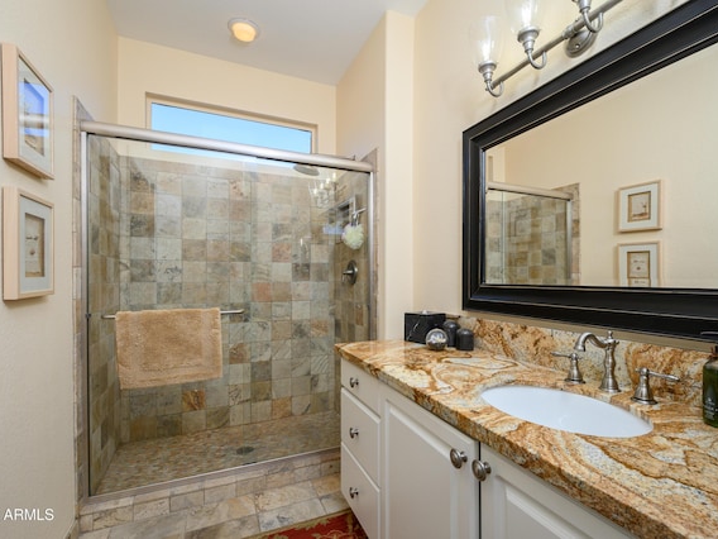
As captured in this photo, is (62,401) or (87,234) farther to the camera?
(87,234)

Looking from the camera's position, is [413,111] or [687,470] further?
[413,111]

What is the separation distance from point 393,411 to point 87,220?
1526 millimetres

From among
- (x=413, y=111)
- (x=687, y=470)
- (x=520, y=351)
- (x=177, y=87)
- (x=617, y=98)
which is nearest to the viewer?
(x=687, y=470)

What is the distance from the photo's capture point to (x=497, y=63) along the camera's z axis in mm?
1286

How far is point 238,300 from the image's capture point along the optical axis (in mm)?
2247

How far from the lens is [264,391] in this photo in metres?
2.37

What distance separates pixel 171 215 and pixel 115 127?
641 millimetres

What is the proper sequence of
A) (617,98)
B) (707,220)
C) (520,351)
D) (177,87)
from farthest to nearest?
(177,87) > (520,351) > (617,98) > (707,220)

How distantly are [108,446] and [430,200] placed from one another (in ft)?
6.75

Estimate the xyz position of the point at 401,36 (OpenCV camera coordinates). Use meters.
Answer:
(0.24, -1.31, 1.94)

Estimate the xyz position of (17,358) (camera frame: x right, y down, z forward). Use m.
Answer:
(-0.98, 0.26, 1.02)

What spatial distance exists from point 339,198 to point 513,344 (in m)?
1.42

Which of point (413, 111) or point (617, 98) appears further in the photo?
point (413, 111)

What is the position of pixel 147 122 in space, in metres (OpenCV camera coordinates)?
(-1.36, -0.95, 2.27)

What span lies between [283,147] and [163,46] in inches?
36.6

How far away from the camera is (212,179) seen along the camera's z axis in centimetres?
216

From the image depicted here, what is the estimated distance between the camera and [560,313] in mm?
1116

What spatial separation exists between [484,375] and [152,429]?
2.04m

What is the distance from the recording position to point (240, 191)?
2.22 m

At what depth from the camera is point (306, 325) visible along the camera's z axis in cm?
243

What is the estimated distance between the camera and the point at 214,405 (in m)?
2.28

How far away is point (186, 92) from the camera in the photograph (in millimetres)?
2321
